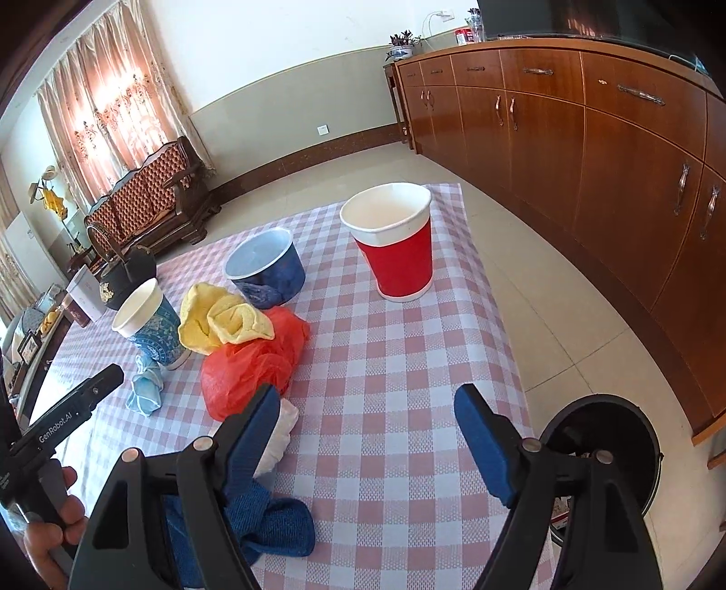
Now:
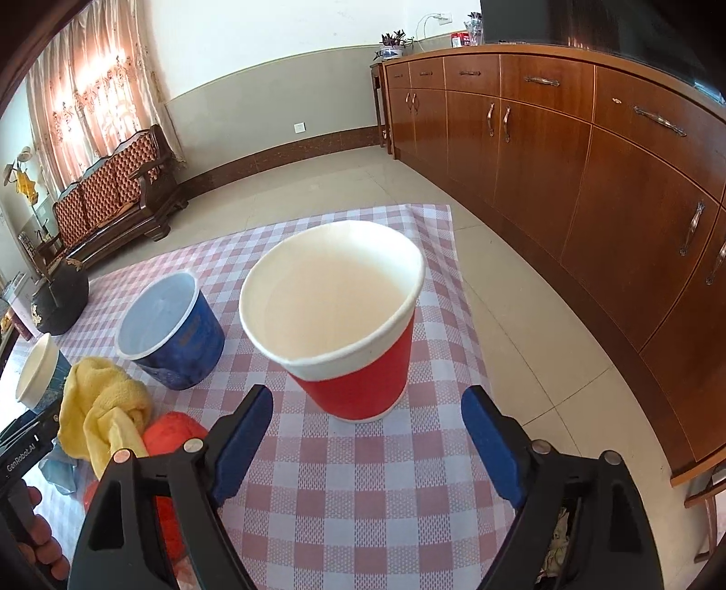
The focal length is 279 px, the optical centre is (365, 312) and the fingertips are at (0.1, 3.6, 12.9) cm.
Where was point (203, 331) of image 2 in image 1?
[295, 263]
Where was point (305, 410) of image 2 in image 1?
[369, 299]
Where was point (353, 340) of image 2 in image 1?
[398, 220]
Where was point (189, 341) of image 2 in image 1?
[287, 265]
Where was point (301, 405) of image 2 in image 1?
[366, 297]
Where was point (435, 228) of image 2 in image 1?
[450, 200]
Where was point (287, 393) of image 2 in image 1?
[356, 294]
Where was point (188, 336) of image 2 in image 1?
[287, 261]
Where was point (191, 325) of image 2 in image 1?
[289, 256]
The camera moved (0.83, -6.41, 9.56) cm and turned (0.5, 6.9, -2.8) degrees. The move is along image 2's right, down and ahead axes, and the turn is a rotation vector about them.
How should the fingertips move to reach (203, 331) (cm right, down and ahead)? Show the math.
Same point in image 1: (295, 263)
Lens distortion: too large to triangulate
Depth by eye ≈ 16.4 cm
Right of the camera ≈ -10.9 cm
Down from the camera ≈ 1.3 cm
From the fingertips = (right, down, depth) - fingertips = (-10.9, 1.3, 16.4) - (0.1, 3.6, 12.9) = (-11.0, -2.3, 3.5) cm
Between the fingers? no
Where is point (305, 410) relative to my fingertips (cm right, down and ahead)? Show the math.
Same point in image 1: (369, 299)
Lens distortion: small
With the camera's turn undone = (369, 299) rotated by (-0.5, -6.9, 2.8) degrees = (336, 301)
Parallax in y = 301 - 410 = -109 px
Pixels from centre = 301 - 312 = -11 px
Depth = (focal length · move down - pixels from centre · move ahead) / parallax = (279 · (-6.41) - (-11) · 9.56) / (-109) = (-1788.39 - (-105.16)) / (-109) = -1683.23 / (-109) = 15.4 cm
Right of the camera ≈ -3.6 cm
Down from the camera ≈ 5.7 cm
From the fingertips = (right, down, depth) - fingertips = (-3.6, 5.7, 15.4) - (0.1, 3.6, 12.9) = (-3.7, 2.1, 2.5) cm
Between the fingers? no
